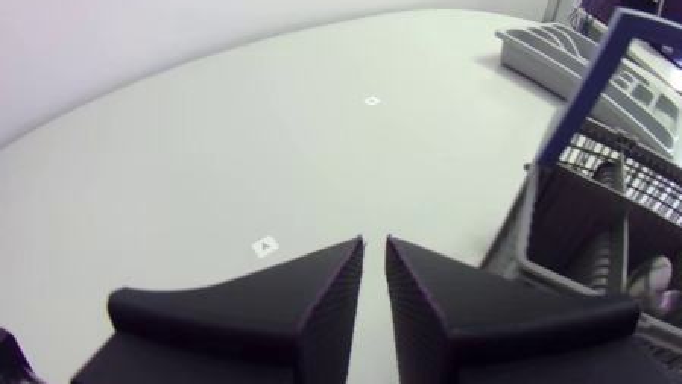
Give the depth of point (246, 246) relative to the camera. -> About 26.0 cm.
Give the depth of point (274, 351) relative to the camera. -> About 4.3 cm.
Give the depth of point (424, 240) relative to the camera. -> About 26.8 cm.
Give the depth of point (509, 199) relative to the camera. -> About 29.9 cm.
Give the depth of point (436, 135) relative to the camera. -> About 36.4 cm.
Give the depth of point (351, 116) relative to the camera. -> About 38.4 cm.
